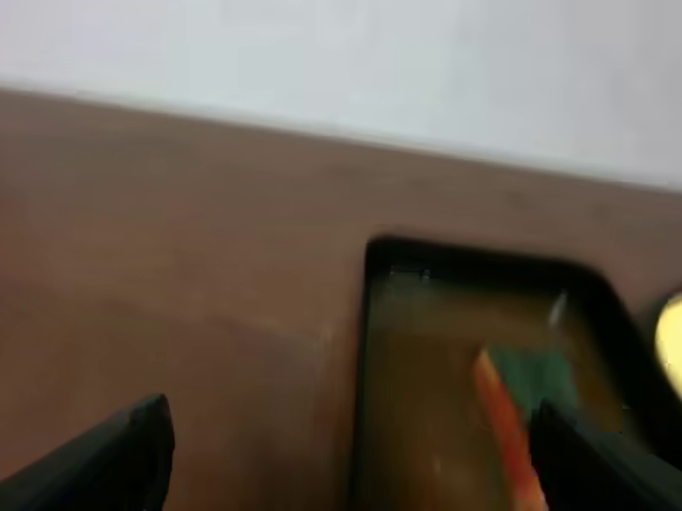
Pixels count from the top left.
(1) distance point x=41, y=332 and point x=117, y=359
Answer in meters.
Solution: 0.06 m
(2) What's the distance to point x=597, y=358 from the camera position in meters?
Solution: 0.32 m
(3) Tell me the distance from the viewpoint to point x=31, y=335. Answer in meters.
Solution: 0.29 m
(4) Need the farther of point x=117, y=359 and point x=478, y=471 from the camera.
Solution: Point x=117, y=359
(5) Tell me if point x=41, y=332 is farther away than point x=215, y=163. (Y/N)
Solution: N
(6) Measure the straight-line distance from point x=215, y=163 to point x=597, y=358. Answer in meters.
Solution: 0.40 m
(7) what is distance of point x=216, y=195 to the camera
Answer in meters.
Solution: 0.44 m
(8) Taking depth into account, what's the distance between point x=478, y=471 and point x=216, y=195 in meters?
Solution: 0.33 m
